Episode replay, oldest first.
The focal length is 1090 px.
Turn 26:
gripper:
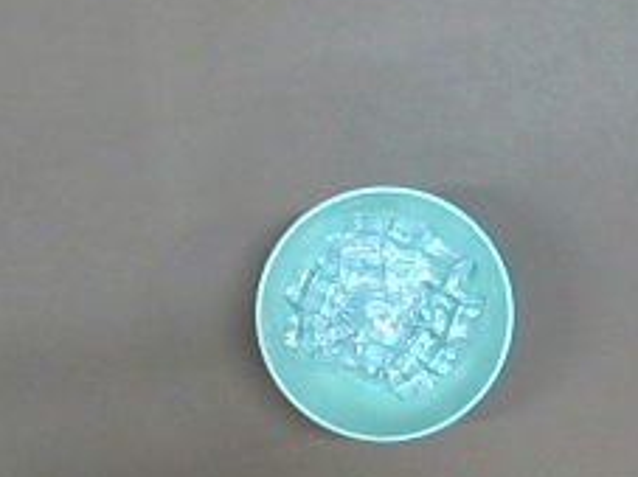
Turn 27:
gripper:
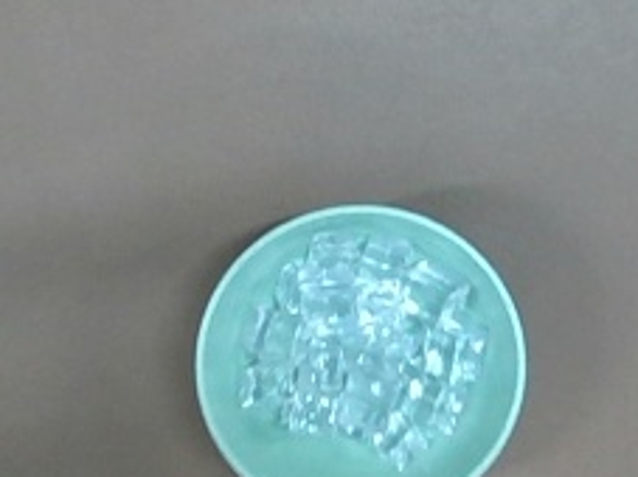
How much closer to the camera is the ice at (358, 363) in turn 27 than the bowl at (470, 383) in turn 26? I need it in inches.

4.8 inches

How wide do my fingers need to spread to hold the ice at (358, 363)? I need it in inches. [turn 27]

3.7 inches

